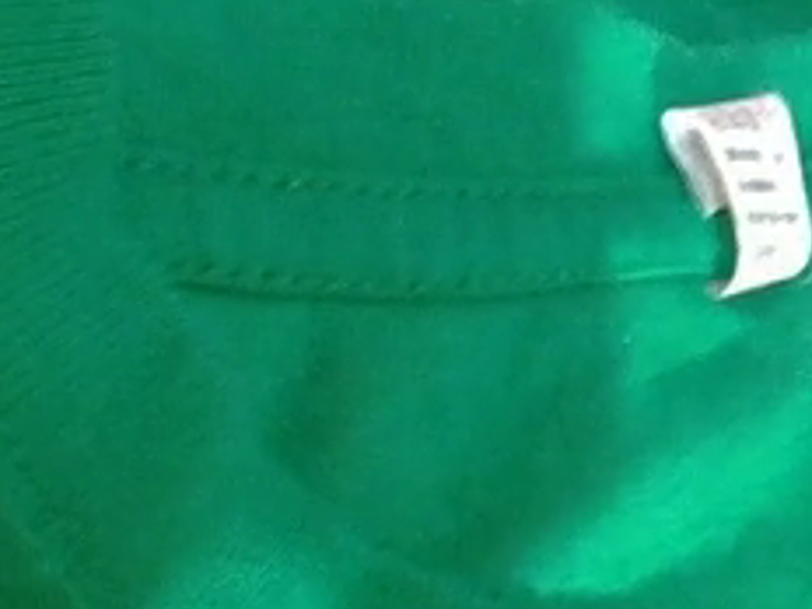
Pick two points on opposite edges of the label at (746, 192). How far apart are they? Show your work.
True size ~ 1.9 cm
Edges: (722, 106), (773, 284)
Size in pixels = sqrt((773 - 722)**2 + (284 - 106)**2) = 185 px
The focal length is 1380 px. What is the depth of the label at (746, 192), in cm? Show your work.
Distance from the camera = focal length * true size / size in pixels = 1380 * 1.9 / 185 = 14.2 cm
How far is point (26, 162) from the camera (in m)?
0.10
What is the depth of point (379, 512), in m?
0.11
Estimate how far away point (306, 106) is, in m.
0.11
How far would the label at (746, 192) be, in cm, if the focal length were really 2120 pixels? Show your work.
Distance from the camera = focal length * true size / size in pixels = 2120 * 1.9 / 185 = 21.8 cm
